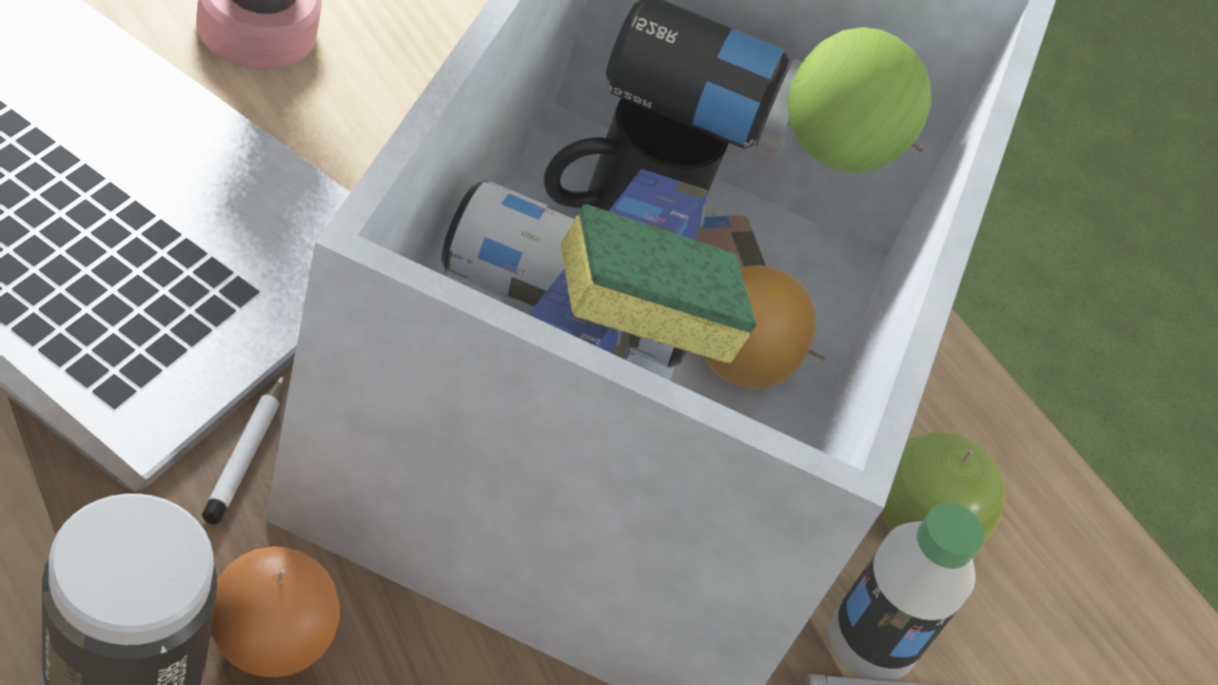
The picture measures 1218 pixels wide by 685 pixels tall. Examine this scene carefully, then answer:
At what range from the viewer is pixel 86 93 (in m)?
1.04

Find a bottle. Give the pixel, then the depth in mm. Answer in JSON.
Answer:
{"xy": [907, 594], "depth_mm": 880}

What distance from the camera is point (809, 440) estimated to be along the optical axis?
1.02 meters

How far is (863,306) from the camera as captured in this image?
1.10 meters

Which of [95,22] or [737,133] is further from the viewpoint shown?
[95,22]

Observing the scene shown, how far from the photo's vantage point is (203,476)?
91.6cm

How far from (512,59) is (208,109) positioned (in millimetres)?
232

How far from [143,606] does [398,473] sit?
142 millimetres

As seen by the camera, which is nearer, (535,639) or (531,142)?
(535,639)

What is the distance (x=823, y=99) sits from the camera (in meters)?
0.93

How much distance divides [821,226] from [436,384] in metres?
0.42

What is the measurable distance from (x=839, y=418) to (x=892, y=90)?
174 millimetres

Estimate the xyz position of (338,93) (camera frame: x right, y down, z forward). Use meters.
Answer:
(-0.169, -0.155, 1.108)

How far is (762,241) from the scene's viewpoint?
1.11 metres

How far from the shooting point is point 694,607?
32.55 inches

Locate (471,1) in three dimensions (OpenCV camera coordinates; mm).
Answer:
(-92, -228, 1190)

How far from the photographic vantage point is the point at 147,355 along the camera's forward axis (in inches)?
36.96

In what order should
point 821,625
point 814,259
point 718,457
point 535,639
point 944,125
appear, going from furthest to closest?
point 814,259 > point 944,125 > point 821,625 > point 535,639 > point 718,457

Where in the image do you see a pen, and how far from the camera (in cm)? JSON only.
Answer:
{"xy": [242, 456], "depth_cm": 91.7}
